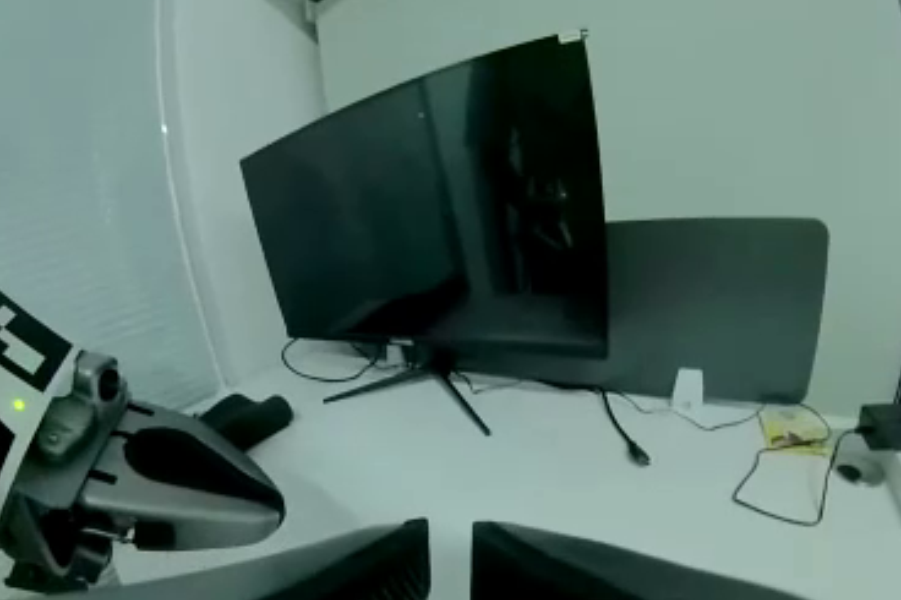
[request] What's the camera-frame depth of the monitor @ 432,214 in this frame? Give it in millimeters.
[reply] The distance from the camera to the monitor @ 432,214 is 479 millimeters.
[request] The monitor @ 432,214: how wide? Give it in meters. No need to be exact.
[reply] The width of the monitor @ 432,214 is 0.36 meters.
